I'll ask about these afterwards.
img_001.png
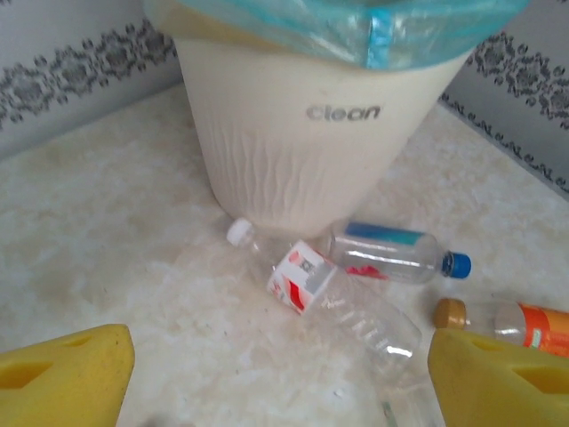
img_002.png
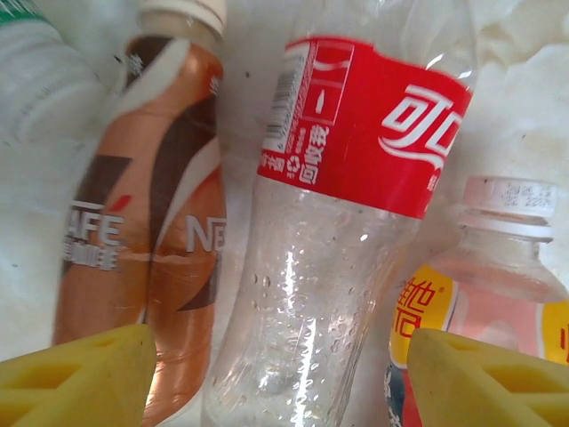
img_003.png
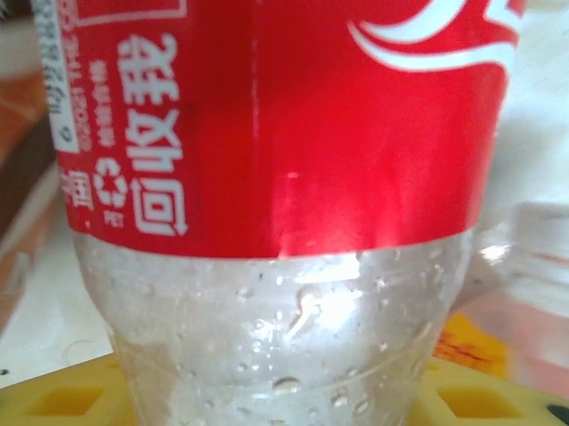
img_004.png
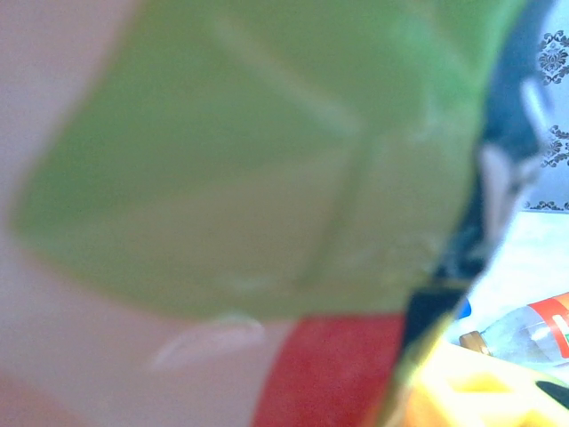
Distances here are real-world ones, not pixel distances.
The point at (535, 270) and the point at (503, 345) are 151 mm apart.
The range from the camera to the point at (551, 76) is 482 mm.
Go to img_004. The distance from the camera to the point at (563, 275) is 422 mm.
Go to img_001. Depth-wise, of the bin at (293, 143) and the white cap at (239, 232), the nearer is the bin.
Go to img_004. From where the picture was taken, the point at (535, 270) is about 441 mm away.
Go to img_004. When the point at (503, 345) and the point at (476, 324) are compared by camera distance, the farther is the point at (476, 324).
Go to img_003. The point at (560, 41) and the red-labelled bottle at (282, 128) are 140 mm apart.
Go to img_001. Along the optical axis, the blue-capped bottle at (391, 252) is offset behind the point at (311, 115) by 152 mm.
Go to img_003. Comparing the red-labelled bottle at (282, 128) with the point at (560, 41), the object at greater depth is the point at (560, 41).
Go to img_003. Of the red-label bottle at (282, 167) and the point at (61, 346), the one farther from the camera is the point at (61, 346).
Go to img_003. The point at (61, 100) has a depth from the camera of 55 mm.
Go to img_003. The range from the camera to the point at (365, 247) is 54 mm.
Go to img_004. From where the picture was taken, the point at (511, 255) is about 474 mm away.
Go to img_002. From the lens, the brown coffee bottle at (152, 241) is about 113 mm away.
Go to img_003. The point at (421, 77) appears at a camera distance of 51 mm.
